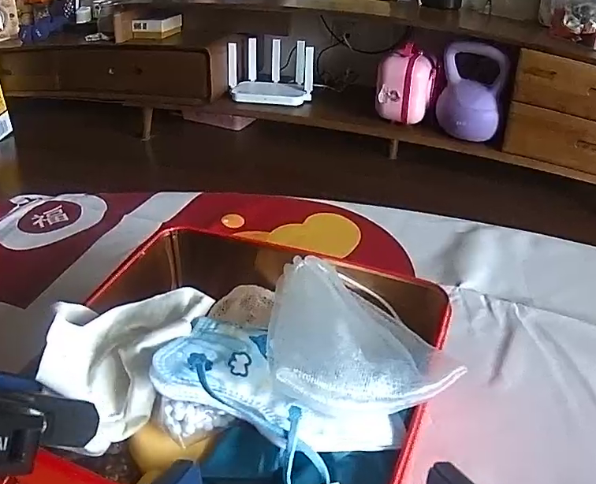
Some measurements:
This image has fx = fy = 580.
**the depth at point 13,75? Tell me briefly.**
It's roughly 1.88 metres from the lens.

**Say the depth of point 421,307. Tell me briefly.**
Estimated at 0.32 metres.

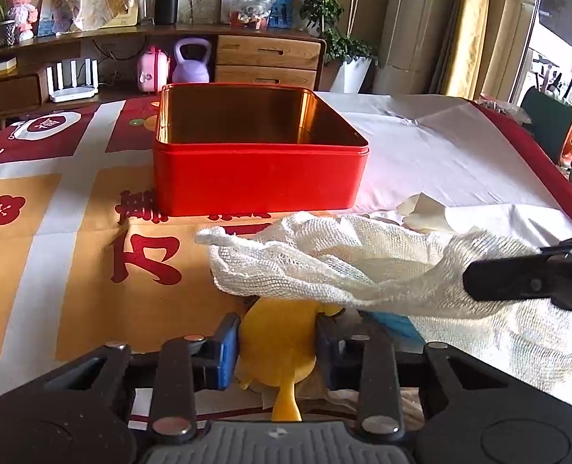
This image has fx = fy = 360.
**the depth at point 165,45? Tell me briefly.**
It's roughly 1.43 metres from the lens.

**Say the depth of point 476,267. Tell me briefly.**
Estimated at 0.13 metres.

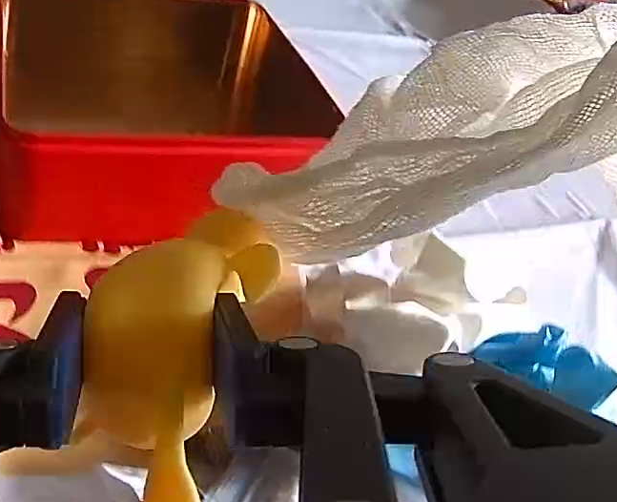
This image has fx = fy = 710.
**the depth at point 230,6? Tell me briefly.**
It's roughly 0.47 metres from the lens.

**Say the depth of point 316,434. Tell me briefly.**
Estimated at 0.08 metres.

